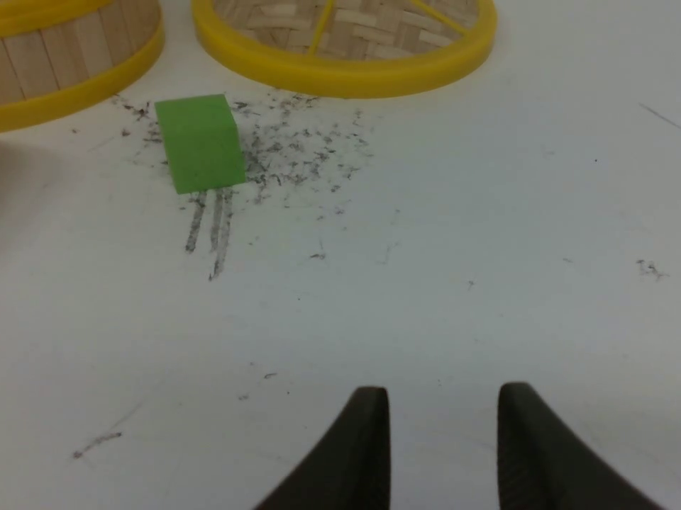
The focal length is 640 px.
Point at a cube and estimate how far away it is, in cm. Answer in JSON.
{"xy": [200, 141], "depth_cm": 31.6}
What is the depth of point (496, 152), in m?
0.381
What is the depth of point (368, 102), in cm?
41.3
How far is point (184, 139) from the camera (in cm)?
31.2
